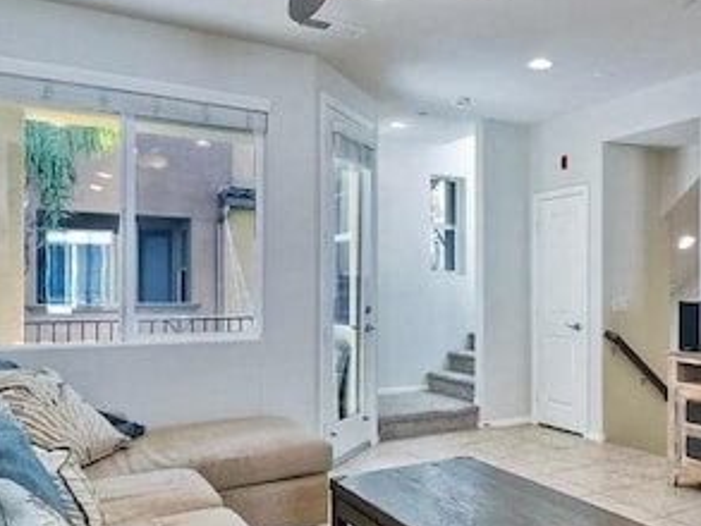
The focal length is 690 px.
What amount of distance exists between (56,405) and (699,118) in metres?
4.25

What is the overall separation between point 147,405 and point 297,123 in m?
1.97

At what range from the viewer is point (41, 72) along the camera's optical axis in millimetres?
4180

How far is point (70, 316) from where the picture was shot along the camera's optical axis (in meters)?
4.28

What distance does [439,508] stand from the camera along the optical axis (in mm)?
2482

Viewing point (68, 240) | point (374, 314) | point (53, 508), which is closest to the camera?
point (53, 508)

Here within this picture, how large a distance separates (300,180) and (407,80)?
119cm

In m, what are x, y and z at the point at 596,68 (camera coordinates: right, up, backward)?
(1.72, 1.36, -4.63)

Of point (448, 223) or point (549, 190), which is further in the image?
point (448, 223)

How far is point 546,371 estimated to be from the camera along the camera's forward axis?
6100 mm

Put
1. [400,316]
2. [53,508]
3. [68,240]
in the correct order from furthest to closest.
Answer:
[400,316]
[68,240]
[53,508]

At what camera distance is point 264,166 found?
4659 millimetres

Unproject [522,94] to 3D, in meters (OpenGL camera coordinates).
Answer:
(1.38, 1.34, -5.38)

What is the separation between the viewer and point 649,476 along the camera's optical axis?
432 cm

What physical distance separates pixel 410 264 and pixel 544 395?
207 cm

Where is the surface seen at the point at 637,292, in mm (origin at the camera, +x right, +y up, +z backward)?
(2503, -259, -5672)

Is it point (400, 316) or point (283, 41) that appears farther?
point (400, 316)

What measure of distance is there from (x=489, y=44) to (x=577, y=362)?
2.87 metres

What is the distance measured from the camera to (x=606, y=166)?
5555 mm

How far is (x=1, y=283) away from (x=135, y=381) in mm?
851

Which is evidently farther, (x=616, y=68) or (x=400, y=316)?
(x=400, y=316)

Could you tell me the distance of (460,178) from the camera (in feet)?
25.0

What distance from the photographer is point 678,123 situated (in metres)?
4.80
